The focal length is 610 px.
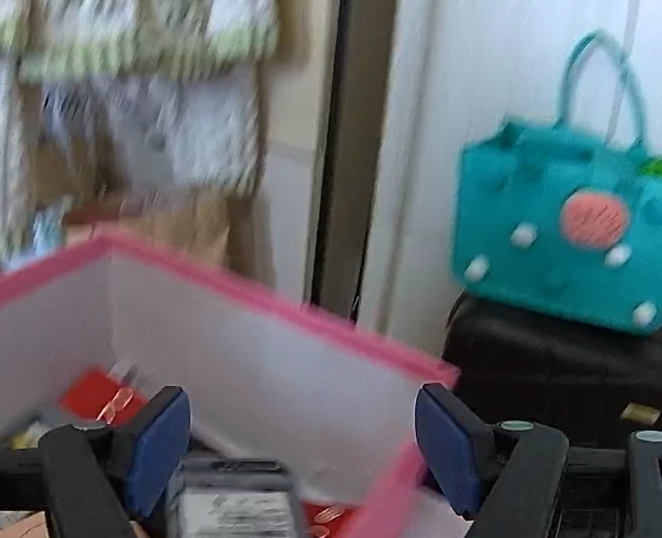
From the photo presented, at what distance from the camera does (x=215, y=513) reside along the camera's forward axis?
251 mm

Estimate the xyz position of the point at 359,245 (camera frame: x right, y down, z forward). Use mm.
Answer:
(55, -46, 1187)

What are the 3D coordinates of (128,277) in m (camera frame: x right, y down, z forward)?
(-0.113, 0.005, 0.331)

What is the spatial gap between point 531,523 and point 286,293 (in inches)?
50.90

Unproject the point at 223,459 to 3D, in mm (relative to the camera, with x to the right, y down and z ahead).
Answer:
(-50, 90, 278)

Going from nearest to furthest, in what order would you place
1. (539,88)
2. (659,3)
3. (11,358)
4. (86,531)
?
(86,531)
(11,358)
(659,3)
(539,88)

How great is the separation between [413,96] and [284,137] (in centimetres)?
35.4

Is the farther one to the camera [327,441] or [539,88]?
[539,88]

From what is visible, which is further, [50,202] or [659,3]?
[50,202]

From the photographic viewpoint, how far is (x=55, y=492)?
0.072 metres

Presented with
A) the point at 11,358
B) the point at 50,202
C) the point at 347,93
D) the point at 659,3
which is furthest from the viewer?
the point at 50,202

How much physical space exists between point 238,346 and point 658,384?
61.8 centimetres

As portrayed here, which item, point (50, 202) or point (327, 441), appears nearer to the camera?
point (327, 441)

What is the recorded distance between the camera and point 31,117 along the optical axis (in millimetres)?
895

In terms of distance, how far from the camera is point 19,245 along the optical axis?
0.938 meters

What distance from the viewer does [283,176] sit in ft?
4.114

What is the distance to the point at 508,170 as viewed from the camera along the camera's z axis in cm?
71.8

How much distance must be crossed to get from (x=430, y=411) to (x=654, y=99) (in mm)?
832

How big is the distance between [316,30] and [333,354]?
94.3 cm

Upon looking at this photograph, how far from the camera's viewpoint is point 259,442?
31.7cm

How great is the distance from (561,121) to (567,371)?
356 millimetres

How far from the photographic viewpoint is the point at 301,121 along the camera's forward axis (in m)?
1.182

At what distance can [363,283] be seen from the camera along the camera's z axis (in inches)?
44.43
